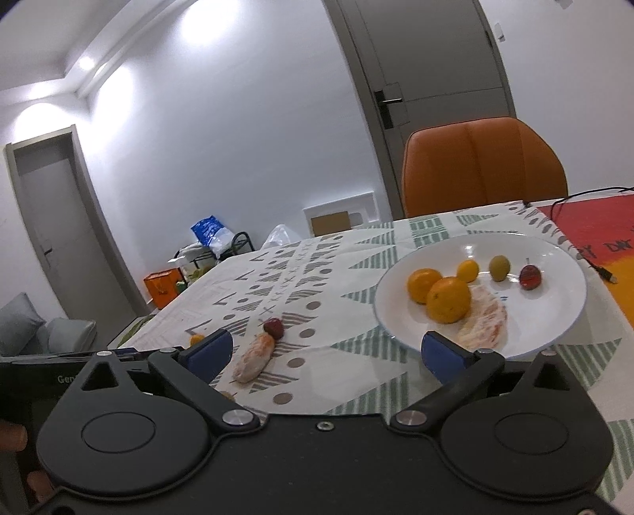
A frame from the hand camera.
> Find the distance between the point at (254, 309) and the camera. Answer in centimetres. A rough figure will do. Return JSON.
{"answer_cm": 39}
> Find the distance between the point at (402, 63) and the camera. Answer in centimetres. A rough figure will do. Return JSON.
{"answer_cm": 134}
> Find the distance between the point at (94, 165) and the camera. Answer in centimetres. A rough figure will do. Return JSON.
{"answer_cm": 203}
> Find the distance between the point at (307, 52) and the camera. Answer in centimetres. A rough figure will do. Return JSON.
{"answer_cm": 142}
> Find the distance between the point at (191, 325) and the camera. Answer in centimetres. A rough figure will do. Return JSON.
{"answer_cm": 41}
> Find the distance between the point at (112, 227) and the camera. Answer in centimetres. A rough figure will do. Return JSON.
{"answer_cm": 225}
